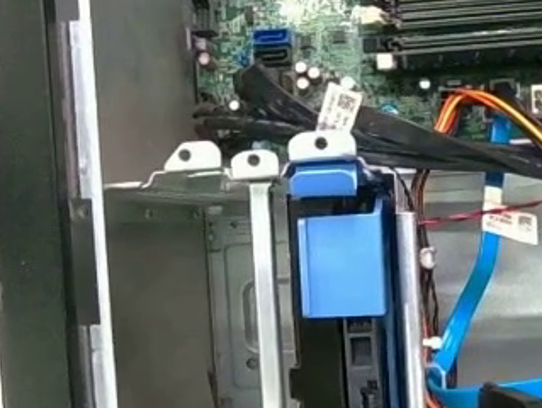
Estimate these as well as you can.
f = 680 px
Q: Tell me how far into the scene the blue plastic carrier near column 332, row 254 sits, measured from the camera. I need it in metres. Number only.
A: 0.17
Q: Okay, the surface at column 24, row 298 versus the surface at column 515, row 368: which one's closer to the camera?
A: surface at column 24, row 298
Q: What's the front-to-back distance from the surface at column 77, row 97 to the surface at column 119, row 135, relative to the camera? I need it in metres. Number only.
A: 0.06
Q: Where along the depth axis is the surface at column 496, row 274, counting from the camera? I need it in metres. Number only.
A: 0.32
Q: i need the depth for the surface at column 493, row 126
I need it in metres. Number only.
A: 0.27
